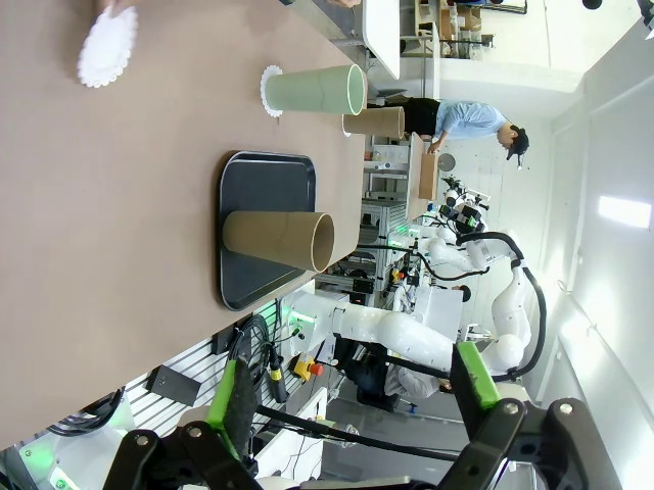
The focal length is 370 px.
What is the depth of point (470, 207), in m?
1.124
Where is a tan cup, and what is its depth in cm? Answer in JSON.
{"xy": [291, 239], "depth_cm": 50.1}
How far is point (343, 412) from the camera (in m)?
3.912
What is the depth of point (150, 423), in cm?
61.5
